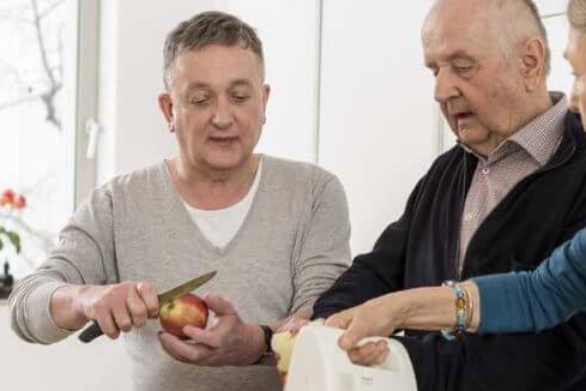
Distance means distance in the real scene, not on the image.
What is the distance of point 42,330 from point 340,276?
0.51m

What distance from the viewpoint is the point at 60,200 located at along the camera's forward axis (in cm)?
573

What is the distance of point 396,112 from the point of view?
362 cm

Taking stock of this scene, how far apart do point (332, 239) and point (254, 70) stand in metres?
0.34

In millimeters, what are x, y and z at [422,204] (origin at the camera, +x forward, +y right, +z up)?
(2358, 219, -15)

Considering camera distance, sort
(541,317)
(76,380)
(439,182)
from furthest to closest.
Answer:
1. (76,380)
2. (439,182)
3. (541,317)

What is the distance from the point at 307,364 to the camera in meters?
1.71

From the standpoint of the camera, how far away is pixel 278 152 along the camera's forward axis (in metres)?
4.26

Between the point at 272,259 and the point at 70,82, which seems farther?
the point at 70,82

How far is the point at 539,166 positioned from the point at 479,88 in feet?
0.50

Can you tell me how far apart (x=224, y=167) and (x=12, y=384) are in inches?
119

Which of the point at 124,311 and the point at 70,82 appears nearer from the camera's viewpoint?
the point at 124,311

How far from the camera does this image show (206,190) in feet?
8.17

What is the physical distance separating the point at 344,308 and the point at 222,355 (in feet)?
0.80

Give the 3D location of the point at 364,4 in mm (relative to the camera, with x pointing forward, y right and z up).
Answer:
(3791, 195, 516)

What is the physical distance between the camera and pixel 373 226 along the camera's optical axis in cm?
369

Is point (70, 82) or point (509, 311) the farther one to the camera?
point (70, 82)

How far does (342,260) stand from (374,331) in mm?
611

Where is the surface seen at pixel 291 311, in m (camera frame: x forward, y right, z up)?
(2.48, 0.00, -0.21)

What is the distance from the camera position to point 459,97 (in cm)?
215

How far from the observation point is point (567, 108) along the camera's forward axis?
218cm

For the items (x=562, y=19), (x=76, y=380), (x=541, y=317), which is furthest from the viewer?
(x=76, y=380)

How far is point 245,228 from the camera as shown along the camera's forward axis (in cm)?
247
